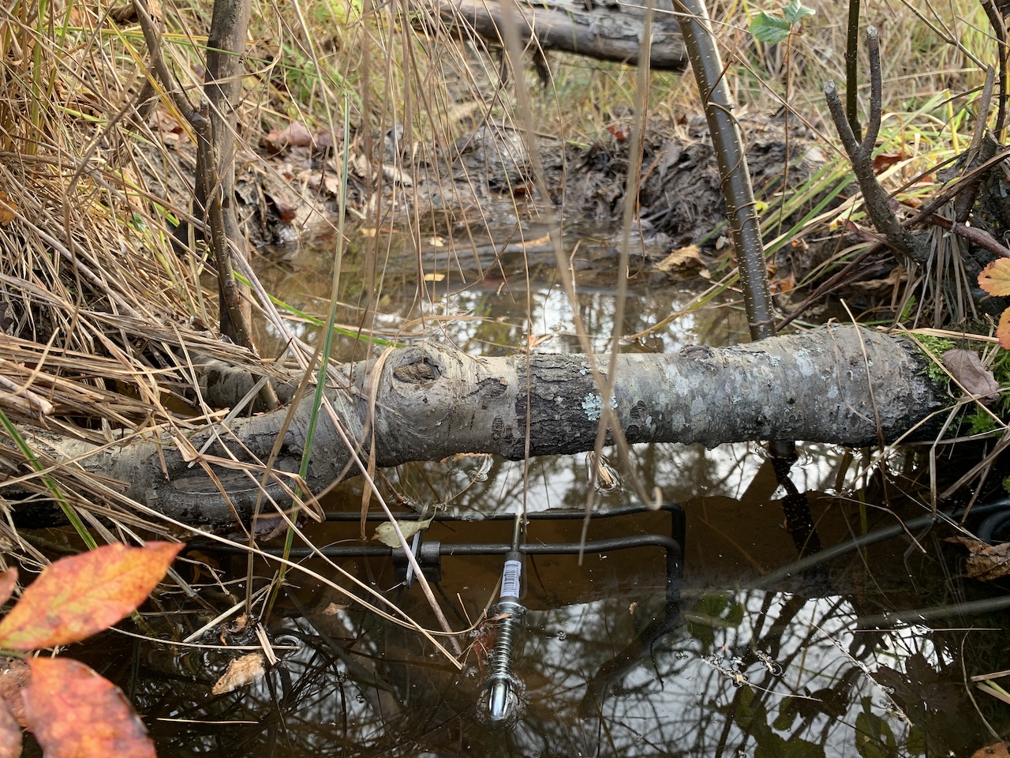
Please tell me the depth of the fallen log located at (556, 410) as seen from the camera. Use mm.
598
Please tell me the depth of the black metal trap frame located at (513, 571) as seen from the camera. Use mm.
561
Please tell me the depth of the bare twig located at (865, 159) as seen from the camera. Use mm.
644
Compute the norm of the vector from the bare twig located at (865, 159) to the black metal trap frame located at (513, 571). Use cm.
35.7
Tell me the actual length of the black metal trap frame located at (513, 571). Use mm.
291
